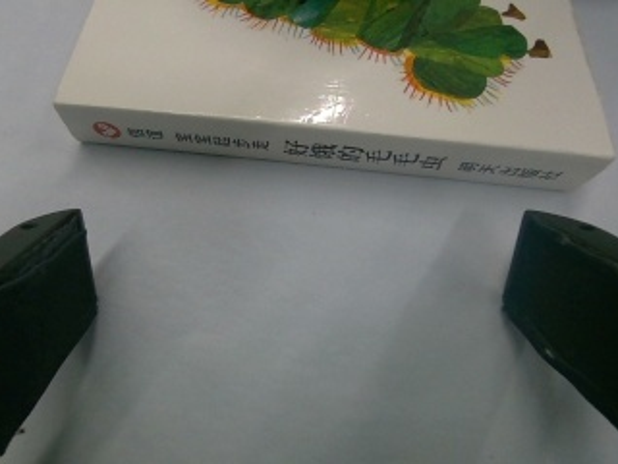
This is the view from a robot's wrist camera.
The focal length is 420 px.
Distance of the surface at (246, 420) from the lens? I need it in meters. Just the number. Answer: 0.086
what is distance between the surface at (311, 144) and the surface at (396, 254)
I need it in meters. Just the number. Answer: 0.035
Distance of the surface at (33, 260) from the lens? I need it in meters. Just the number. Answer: 0.063
